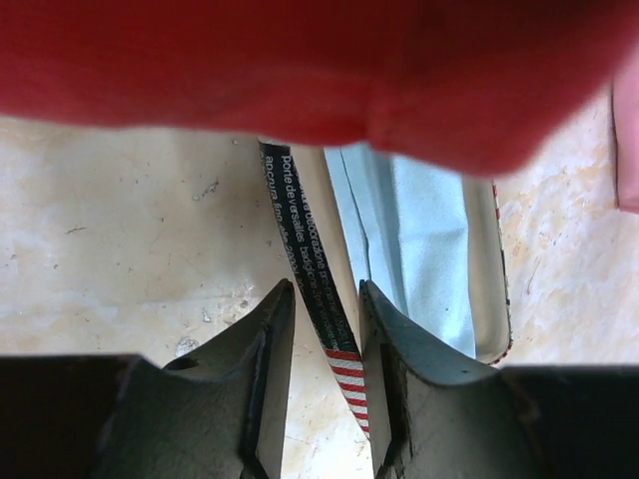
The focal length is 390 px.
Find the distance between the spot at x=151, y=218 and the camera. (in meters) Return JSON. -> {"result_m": 0.141}
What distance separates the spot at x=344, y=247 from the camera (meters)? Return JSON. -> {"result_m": 0.172}
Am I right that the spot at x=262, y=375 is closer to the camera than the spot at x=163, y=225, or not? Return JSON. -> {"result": true}
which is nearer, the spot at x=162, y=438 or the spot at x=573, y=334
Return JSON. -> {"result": "spot at x=162, y=438"}
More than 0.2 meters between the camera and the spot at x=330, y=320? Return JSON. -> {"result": false}
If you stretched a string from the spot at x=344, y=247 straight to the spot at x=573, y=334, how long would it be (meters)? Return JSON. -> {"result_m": 0.265}
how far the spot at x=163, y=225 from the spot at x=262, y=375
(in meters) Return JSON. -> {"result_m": 0.089}
